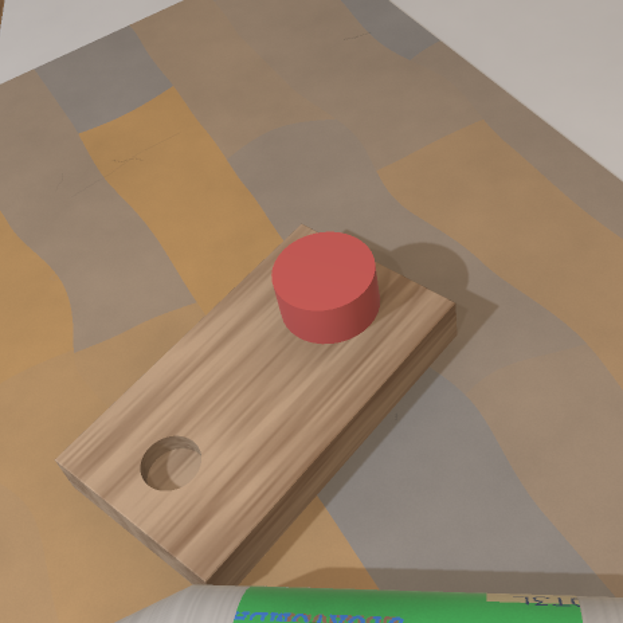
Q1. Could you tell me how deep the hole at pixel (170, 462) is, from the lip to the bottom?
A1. 0.01 m

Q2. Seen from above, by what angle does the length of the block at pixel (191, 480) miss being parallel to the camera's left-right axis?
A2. 50 degrees

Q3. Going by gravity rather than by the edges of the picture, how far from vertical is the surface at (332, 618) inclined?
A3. 65 degrees

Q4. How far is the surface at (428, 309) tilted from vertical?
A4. 90 degrees

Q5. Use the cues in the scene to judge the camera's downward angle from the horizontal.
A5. 50 degrees

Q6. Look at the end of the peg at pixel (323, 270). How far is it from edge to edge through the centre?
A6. 0.04 m

